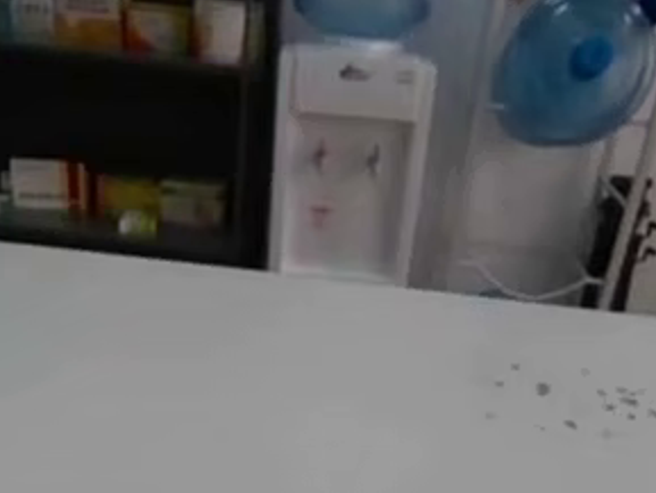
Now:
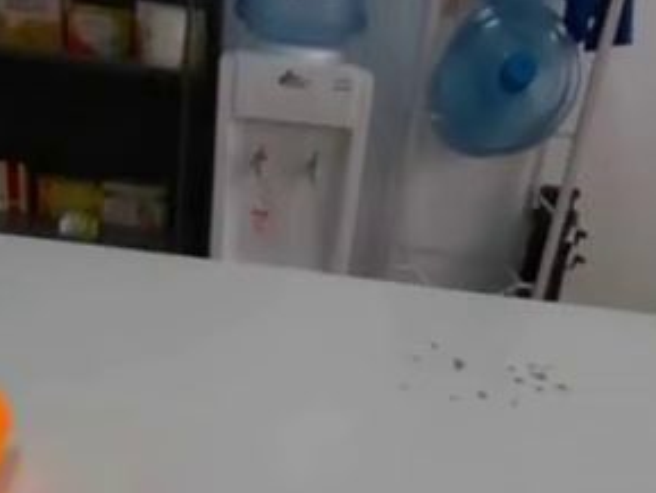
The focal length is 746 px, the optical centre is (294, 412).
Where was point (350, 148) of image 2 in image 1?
[412, 142]
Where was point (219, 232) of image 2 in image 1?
[277, 231]
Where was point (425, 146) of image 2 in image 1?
[490, 138]
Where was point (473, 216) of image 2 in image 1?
[538, 208]
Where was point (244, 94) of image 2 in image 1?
[303, 89]
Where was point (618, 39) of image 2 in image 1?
out of view
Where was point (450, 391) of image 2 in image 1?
[534, 419]
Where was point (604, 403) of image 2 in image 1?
out of view
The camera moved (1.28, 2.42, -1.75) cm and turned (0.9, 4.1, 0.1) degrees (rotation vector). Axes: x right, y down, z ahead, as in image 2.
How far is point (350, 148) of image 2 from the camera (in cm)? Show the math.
Match in image 1: (412, 142)
Lens distortion: small
Corrected for the turn = (412, 142) rotated by (-0.9, -4.1, -0.1) degrees = (357, 157)
Shift in y = 157 - 148 = 9 px, too small to triangulate
Depth by eye ≈ 147.7 cm
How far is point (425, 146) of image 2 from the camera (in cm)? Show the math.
Match in image 1: (490, 138)
Lens distortion: small
Corrected for the turn = (490, 138) rotated by (-0.9, -4.1, -0.1) degrees = (433, 155)
Shift in y = 155 - 146 = 9 px, too small to triangulate
Depth by eye ≈ 181.7 cm
